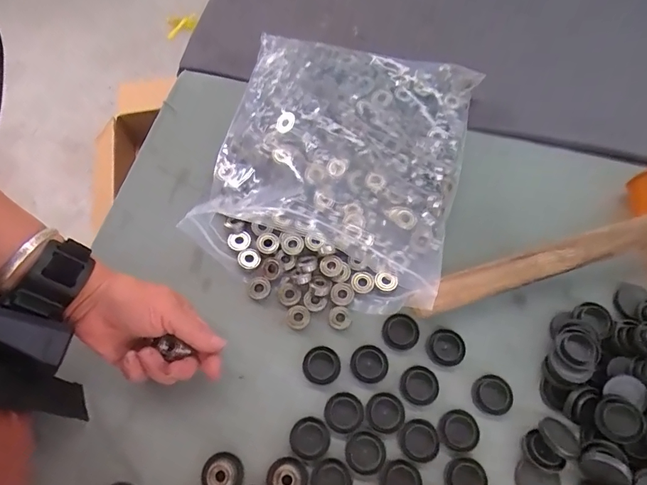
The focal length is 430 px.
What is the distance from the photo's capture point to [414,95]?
444mm

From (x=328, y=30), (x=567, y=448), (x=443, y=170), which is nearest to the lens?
(x=567, y=448)

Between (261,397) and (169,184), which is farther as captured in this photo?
(169,184)

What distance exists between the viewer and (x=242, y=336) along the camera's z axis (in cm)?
38.7

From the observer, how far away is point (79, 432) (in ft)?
1.125

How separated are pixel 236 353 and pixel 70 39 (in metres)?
1.406

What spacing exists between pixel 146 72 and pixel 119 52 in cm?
12.7

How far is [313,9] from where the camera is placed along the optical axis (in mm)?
750

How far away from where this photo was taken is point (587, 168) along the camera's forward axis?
0.468 m

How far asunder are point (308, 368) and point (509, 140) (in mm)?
322

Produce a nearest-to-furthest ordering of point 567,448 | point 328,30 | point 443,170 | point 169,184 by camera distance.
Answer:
point 567,448 → point 443,170 → point 169,184 → point 328,30

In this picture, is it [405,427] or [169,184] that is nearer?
[405,427]

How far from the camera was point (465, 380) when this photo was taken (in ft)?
1.210

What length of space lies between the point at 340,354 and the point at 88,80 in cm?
138.5

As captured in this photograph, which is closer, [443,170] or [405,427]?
[405,427]

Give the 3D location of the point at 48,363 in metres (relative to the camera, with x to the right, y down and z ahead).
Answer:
(-0.187, 0.082, 0.292)

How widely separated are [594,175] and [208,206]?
41.0cm

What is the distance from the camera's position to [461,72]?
464 mm

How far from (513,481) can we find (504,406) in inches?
2.20

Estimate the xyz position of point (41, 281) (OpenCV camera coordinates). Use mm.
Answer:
(-200, 27, 304)

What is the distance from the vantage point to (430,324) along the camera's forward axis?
38.8 cm

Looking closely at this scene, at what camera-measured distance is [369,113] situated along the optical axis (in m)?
0.419

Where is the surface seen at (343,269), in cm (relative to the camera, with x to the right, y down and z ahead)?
(1.9, 2.5, 39.7)
